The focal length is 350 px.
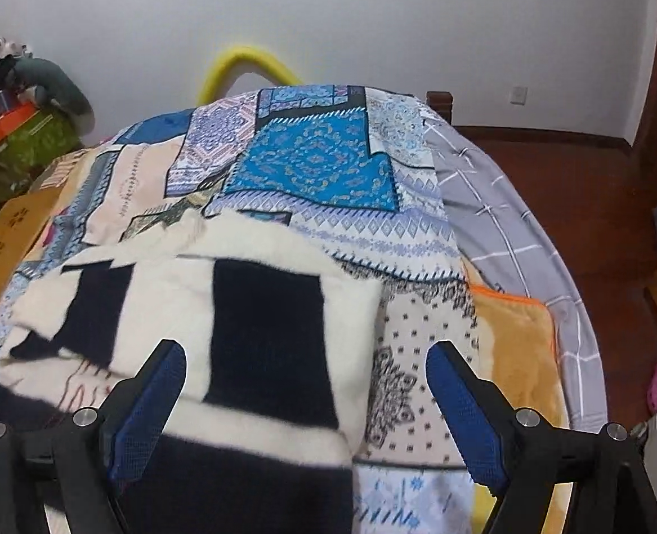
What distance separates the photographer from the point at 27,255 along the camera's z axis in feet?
1.740

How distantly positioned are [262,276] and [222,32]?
1.348m

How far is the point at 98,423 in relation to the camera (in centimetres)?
6.3

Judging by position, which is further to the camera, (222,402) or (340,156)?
(340,156)

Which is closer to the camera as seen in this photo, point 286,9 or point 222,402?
point 222,402

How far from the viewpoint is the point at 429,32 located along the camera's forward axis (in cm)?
117.1

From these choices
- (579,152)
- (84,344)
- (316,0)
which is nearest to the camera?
(84,344)

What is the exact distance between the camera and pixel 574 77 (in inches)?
48.29

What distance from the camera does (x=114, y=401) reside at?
73 mm

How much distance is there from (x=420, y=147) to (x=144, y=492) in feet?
1.981

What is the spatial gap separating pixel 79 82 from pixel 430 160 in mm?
1720

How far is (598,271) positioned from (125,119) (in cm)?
216.2

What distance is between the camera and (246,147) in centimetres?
58.4

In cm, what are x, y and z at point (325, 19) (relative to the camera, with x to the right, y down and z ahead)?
(0.4, -99.2, 114.3)

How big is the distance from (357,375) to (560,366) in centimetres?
26.7

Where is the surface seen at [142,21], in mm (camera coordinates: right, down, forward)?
(-787, -1063, 1063)

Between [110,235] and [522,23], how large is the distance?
171.8cm

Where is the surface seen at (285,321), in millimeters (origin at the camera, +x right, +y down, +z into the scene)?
(-36, 46, 290)

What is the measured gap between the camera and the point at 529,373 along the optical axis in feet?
1.017

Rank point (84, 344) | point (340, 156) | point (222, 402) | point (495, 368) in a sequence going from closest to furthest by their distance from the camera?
point (222, 402), point (84, 344), point (495, 368), point (340, 156)

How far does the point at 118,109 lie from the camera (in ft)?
4.497

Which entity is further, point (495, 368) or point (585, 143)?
point (585, 143)

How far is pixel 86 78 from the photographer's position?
120.9cm
